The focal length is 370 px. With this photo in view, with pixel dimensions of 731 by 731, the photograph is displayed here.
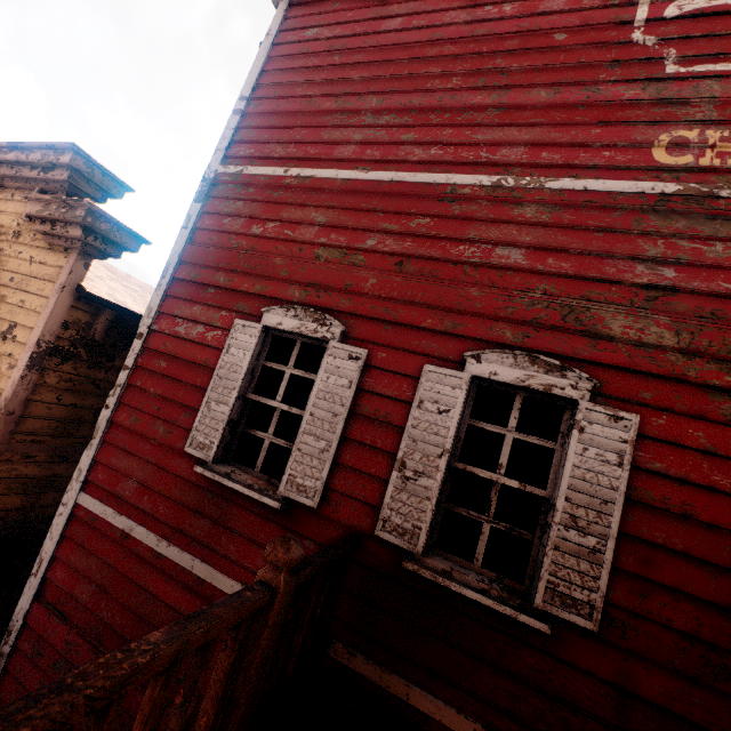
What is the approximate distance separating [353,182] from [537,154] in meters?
1.72

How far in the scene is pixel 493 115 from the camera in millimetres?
3432

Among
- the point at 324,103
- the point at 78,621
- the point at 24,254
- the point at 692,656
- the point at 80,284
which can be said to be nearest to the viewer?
the point at 692,656

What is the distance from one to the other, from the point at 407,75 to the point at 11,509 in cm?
705

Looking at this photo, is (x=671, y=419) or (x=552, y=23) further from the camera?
(x=552, y=23)

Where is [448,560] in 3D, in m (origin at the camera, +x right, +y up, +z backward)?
(0.60, -1.42, -2.66)

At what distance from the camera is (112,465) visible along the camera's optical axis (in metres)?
3.79

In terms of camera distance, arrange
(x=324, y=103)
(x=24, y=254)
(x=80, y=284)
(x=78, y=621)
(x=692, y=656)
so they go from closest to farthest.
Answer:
1. (x=692, y=656)
2. (x=78, y=621)
3. (x=324, y=103)
4. (x=80, y=284)
5. (x=24, y=254)

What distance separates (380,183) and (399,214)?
0.43 m

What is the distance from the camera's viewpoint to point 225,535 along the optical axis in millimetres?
3205

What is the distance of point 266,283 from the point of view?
377cm

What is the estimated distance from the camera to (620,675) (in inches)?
85.4

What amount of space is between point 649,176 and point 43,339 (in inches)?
258

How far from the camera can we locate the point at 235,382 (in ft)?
11.5

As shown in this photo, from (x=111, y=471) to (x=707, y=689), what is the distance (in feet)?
16.2

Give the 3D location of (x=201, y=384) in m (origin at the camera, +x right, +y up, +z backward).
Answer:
(-1.66, -0.19, -3.69)

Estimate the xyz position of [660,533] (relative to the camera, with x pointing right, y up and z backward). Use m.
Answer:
(1.84, -1.05, -2.28)

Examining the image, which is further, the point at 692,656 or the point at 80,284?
the point at 80,284

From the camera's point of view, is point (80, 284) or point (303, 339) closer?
point (303, 339)

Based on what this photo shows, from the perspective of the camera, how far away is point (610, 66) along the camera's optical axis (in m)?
3.20

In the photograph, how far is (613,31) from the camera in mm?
3268

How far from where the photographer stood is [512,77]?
137 inches

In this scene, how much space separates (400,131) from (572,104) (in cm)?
156
